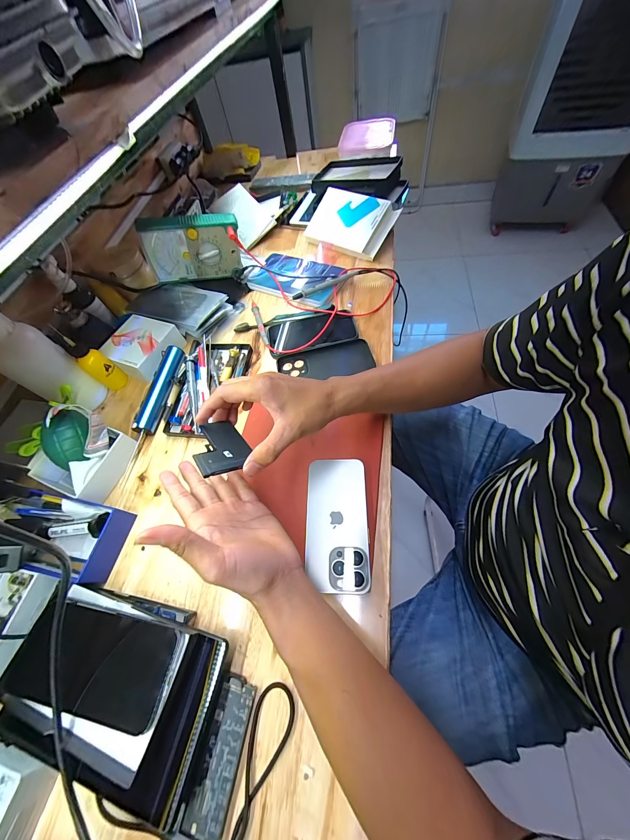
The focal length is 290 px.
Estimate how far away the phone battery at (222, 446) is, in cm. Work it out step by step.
Edge pixels: (194, 455), (249, 455)
Real span ≈ 5.7 cm
Apparent span = 249 − 194 = 55 px
Distance = focal length × real span ÷ apparent span = 290 × 5.7 ÷ 55 = 30.1 cm
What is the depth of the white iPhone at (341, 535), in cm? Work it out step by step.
Edge pixels: (337, 459), (337, 594)
Real span ≈ 15.3 cm
Apparent span = 594 − 459 = 135 px
Distance = focal length × real span ÷ apparent span = 290 × 15.3 ÷ 135 = 32.9 cm
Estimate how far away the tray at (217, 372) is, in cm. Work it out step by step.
Edge pixels: (235, 344), (167, 435)
Real span ≈ 18.2 cm
Apparent span = √((235 − 167)² + (435 − 344)²) = 114 px
Distance = focal length × real span ÷ apparent span = 290 × 18.2 ÷ 114 = 46.3 cm
